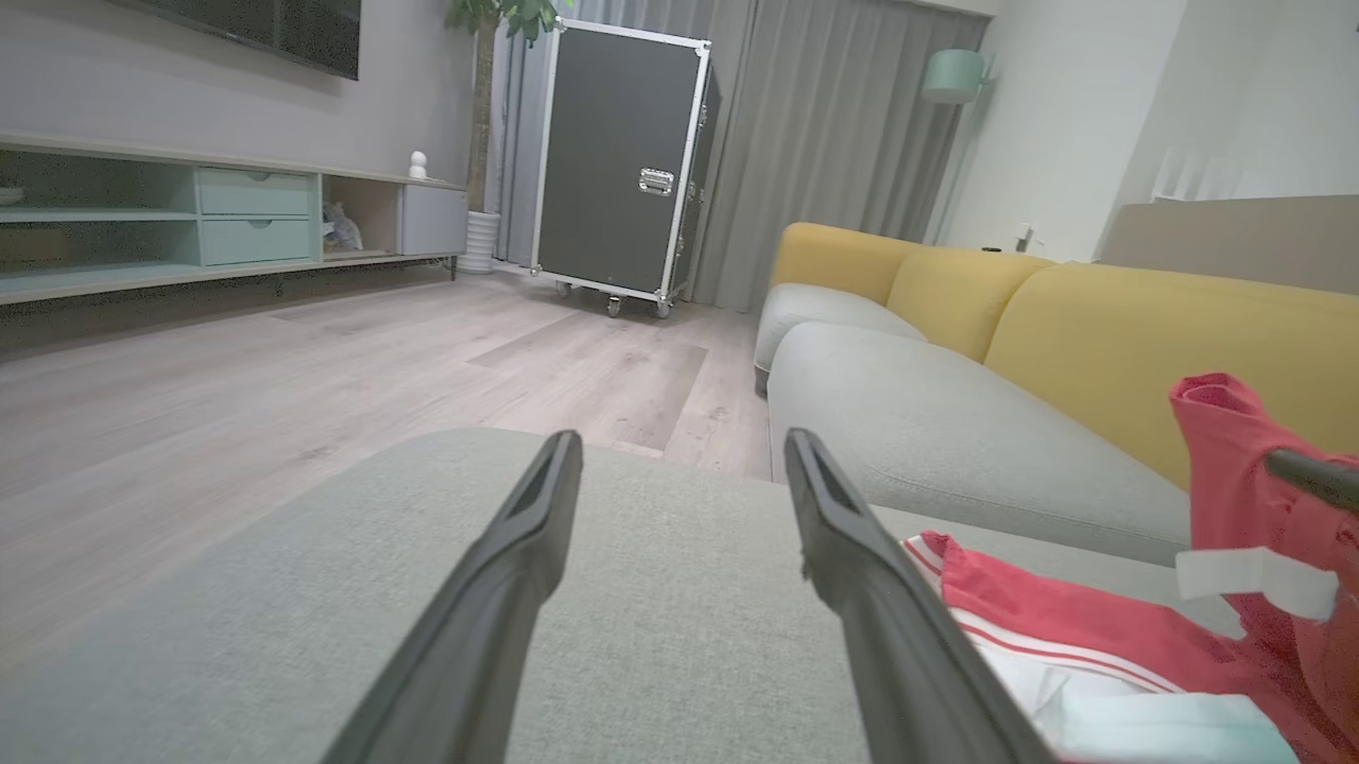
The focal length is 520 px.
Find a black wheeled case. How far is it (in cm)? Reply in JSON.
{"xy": [622, 171], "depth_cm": 247.4}
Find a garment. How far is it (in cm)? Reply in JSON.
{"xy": [1018, 626], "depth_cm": 27.2}
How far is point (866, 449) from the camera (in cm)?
68.2
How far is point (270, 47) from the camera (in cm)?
173.6
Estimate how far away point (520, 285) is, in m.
3.052
